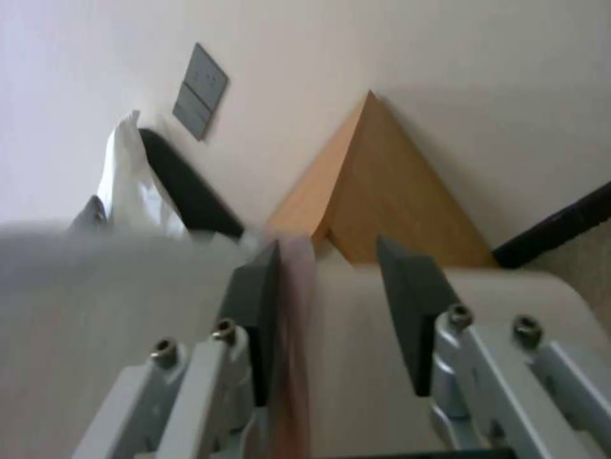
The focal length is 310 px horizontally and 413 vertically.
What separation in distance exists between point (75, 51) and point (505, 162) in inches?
39.78

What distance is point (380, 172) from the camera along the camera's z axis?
493mm

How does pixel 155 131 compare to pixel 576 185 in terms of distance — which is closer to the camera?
pixel 576 185

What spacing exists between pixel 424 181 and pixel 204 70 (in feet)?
1.66

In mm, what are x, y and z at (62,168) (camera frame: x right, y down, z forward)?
(-800, -153, 1002)

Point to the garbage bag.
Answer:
(292, 331)

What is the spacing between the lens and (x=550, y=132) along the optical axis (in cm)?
54.3

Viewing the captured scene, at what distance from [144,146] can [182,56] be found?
0.22m

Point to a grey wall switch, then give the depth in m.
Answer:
(200, 90), 0.715 m

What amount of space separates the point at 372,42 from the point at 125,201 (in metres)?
0.63

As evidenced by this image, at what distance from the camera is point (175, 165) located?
0.82 meters

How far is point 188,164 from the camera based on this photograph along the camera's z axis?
83.8cm

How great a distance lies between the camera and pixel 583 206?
1.887ft

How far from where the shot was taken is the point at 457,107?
0.57 metres

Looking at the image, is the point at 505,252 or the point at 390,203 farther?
the point at 505,252

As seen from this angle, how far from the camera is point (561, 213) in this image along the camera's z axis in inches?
23.56

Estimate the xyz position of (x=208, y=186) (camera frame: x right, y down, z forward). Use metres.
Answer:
(-0.269, -0.092, 0.853)

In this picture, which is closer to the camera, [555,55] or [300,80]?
[555,55]

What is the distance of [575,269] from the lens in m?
0.56
